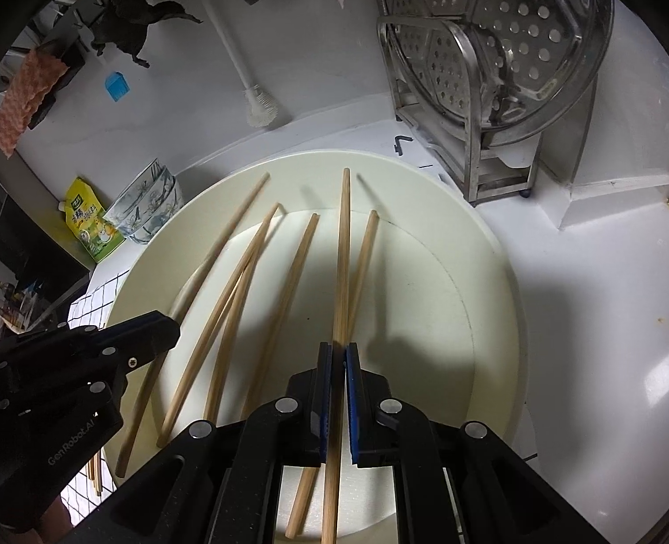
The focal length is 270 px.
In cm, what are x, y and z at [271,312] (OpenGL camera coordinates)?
(-4.6, -2.9, -19.7)

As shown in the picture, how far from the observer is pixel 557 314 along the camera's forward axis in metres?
0.15

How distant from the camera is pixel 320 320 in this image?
0.18 m

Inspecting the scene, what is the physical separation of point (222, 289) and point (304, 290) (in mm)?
81

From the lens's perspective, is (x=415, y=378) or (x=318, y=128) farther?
(x=318, y=128)

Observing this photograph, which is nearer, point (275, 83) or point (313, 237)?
point (313, 237)

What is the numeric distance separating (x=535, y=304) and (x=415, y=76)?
0.869 feet

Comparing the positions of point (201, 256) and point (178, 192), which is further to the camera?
point (178, 192)

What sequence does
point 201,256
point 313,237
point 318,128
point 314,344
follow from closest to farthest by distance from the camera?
1. point 314,344
2. point 313,237
3. point 201,256
4. point 318,128

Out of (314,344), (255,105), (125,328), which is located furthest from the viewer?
(255,105)

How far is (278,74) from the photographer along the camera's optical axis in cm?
29.8

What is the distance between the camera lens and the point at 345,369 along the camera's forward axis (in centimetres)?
11.3

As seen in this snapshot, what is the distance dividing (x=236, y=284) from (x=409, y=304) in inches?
5.62

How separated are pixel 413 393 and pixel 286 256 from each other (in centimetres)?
14.4

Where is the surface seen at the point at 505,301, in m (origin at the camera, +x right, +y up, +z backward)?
(0.077, -0.012, -0.104)

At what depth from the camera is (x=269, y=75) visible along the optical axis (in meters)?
0.30

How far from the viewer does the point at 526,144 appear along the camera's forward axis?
13.2 centimetres

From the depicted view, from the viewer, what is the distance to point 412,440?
6.1 centimetres

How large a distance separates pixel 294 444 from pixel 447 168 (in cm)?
27.5

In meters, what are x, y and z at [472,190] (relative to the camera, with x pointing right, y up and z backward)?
(0.122, 0.075, -0.214)

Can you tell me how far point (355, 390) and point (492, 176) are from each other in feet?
0.72

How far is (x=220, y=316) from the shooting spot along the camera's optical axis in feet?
0.69

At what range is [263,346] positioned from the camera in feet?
0.60
